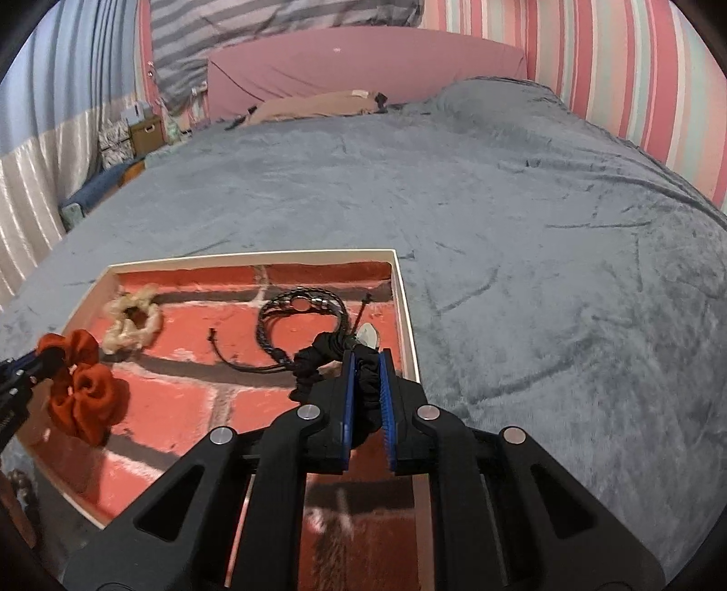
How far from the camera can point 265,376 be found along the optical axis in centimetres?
17.7

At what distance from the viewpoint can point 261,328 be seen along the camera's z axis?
204mm

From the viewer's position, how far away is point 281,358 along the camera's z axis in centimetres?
18.5

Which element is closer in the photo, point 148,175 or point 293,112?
point 148,175

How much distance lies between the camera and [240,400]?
162mm

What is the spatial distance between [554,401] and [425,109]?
141.2 cm

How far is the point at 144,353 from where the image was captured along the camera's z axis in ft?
0.600

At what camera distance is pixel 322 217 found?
0.342m

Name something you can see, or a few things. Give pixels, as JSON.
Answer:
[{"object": "black scrunchie", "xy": [318, 364]}]

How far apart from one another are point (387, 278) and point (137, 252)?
0.361 m

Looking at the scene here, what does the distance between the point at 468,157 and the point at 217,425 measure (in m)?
0.657

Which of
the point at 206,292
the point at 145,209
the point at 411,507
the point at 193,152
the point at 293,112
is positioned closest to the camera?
the point at 411,507

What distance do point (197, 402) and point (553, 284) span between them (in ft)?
1.062

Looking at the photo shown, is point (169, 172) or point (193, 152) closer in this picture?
point (169, 172)

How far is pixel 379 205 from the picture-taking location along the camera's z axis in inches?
14.49

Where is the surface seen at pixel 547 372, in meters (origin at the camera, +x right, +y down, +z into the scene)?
(0.134, 0.060, 0.167)

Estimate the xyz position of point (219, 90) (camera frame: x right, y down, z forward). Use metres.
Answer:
(-0.900, -1.243, 1.249)

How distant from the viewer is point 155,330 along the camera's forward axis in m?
0.199
